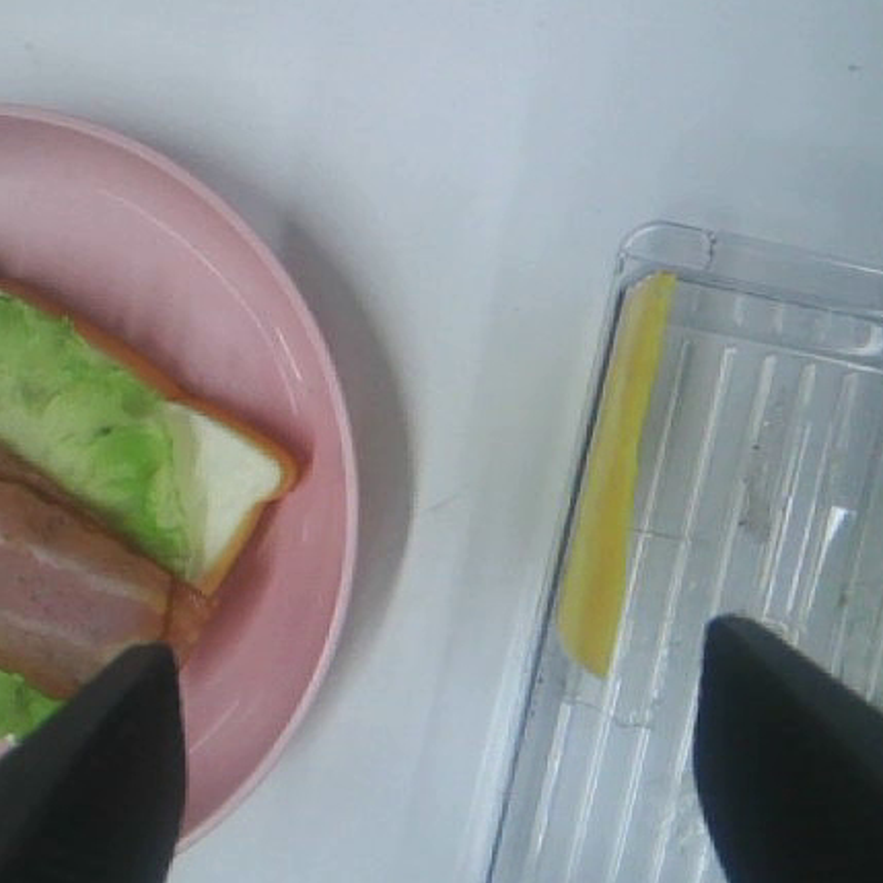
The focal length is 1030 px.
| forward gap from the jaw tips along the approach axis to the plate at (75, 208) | 7.3 inches |
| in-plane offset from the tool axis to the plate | left: 3.5 inches, up: 1.2 inches |
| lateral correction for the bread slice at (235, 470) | left: 1.8 inches |
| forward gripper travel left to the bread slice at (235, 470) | 5.7 inches |
